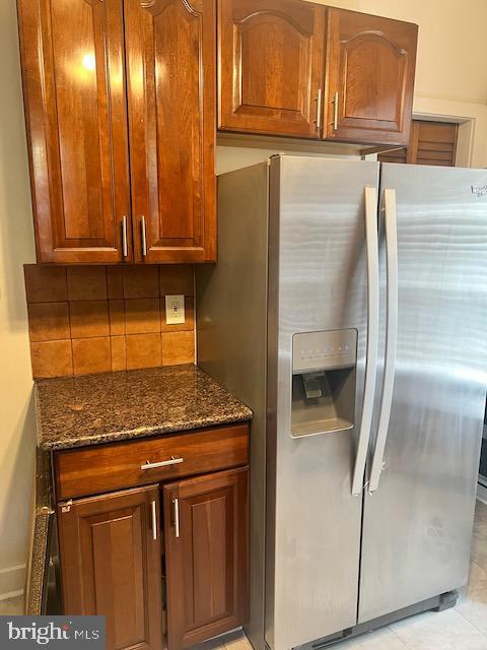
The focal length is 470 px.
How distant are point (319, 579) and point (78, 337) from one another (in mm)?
1296

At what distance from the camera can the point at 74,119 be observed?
1.49m

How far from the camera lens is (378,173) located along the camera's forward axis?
1.46 meters

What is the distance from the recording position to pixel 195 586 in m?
1.62

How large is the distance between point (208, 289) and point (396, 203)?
81cm

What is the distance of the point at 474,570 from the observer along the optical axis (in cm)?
222

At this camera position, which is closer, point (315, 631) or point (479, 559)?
point (315, 631)

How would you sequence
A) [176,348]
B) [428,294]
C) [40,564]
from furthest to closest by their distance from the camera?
[176,348], [428,294], [40,564]

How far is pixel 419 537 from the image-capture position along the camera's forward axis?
1812 mm

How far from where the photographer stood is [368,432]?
1.56 metres

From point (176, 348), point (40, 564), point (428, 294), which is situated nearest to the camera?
point (40, 564)

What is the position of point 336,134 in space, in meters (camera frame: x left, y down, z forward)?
(-0.36, -0.73, 1.82)

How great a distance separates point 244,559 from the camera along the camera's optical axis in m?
1.70

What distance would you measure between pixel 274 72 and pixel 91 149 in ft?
2.32

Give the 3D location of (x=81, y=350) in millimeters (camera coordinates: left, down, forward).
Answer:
(671, 107, 1957)

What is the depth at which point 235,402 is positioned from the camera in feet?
5.51

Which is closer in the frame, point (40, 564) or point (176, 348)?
point (40, 564)

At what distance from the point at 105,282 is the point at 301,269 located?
36.4 inches

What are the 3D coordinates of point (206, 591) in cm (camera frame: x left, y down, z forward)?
(13, 93, 165)

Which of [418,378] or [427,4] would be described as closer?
[418,378]

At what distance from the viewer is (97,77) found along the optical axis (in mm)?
1498

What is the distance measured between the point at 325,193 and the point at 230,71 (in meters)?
0.62

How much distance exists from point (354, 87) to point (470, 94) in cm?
117
